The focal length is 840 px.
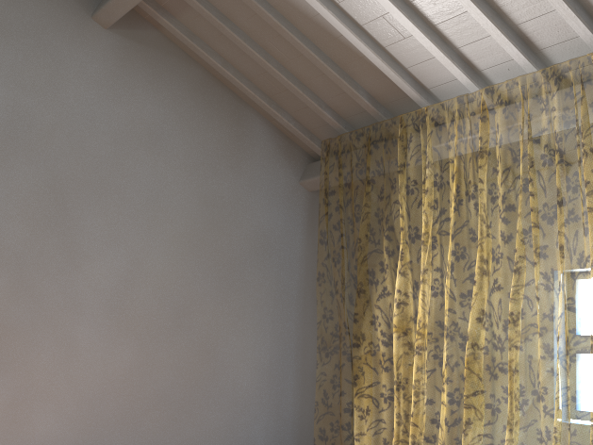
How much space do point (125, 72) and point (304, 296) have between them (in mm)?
2168

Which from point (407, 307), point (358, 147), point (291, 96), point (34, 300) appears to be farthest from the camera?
point (407, 307)

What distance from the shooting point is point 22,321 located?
17.3 ft

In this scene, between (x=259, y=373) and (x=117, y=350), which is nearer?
(x=117, y=350)

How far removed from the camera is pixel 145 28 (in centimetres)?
600

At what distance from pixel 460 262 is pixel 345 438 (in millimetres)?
4184

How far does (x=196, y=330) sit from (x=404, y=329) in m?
18.2

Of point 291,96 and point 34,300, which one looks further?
point 291,96

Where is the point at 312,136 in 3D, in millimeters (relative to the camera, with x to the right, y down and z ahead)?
(121, -657, 6387)

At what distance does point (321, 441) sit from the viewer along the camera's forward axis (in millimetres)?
16207

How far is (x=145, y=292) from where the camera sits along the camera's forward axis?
5769 mm

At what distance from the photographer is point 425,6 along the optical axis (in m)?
4.68

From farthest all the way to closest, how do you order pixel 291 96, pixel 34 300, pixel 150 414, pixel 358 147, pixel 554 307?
pixel 358 147, pixel 554 307, pixel 291 96, pixel 150 414, pixel 34 300

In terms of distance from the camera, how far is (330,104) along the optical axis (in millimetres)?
5937

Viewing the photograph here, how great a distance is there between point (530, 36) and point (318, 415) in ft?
41.6

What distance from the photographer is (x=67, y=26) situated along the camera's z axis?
5.66 m

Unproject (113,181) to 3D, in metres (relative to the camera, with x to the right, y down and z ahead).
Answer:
(-1.26, -0.28, 5.73)

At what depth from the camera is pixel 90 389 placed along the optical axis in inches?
215

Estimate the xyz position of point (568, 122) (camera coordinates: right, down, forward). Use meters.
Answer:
(4.13, -1.52, 12.81)

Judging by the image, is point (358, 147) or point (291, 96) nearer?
point (291, 96)

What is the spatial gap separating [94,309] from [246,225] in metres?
1.35

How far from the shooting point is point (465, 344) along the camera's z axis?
1429 centimetres

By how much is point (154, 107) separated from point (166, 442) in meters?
2.36
